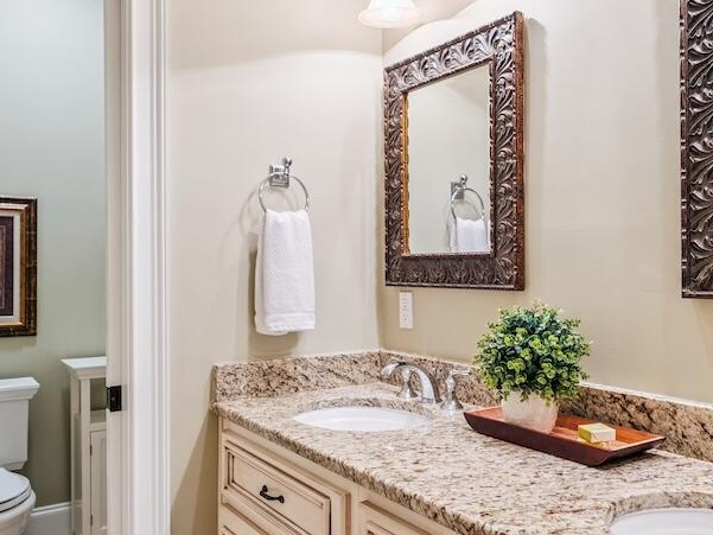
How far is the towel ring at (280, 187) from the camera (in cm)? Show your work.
Edges: (257, 191), (308, 191)
Actual size ≈ 14.5 cm
Size in the image = 308 - 257 = 51 px
Focal length ≈ 630 px
Depth = focal length * actual size / size in the image = 630 * 14.5 / 51 = 179.1 cm
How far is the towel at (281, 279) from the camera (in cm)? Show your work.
Edges: (285, 210), (284, 334)
Actual size ≈ 35.1 cm
Size in the image = sqrt((285 - 284)^2 + (334 - 210)^2) = 124 px
Depth = focal length * actual size / size in the image = 630 * 35.1 / 124 = 178.3 cm
